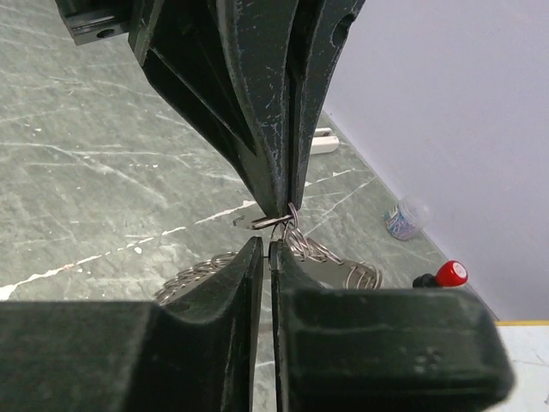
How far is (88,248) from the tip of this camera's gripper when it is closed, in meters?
0.294

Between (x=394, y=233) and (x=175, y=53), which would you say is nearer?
(x=175, y=53)

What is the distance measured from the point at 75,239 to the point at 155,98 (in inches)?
10.63

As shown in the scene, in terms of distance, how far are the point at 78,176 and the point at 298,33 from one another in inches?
15.82

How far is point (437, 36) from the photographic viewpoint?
1.743 ft

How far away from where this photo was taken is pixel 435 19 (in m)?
0.527

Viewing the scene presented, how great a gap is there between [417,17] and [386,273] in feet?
1.365

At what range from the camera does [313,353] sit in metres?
0.031

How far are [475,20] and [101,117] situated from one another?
55.5 centimetres

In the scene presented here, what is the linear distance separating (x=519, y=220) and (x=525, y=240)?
34mm

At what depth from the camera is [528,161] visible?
486 millimetres

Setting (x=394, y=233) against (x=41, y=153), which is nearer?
(x=41, y=153)

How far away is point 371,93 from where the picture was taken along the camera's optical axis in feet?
2.114

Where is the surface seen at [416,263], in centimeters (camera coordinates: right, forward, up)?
(22.3, 55.4, -9.9)

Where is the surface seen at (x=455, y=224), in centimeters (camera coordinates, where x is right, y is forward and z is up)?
(30.9, 59.3, -3.7)

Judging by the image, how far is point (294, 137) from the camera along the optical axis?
4.50 inches

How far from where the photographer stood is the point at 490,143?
518 millimetres

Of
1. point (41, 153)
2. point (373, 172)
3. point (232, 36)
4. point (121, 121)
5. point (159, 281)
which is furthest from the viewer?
point (373, 172)

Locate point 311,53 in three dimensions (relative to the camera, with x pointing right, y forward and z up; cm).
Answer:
(0.8, 9.1, 4.1)

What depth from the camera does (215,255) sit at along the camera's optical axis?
1.366 feet

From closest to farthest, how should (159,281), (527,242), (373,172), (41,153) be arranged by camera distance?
(159,281) → (41,153) → (527,242) → (373,172)

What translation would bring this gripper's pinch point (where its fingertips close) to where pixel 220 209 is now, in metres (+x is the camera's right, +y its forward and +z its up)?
(-0.079, 0.310, 0.010)

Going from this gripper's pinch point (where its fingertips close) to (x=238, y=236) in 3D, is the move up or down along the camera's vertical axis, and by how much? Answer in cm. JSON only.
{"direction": "down", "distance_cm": 2.6}

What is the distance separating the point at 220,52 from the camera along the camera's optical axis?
107 millimetres

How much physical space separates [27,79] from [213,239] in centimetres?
33.8

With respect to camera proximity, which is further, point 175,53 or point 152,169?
point 152,169

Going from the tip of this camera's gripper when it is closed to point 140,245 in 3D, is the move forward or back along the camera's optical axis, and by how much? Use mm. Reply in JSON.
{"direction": "forward", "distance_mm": 236}
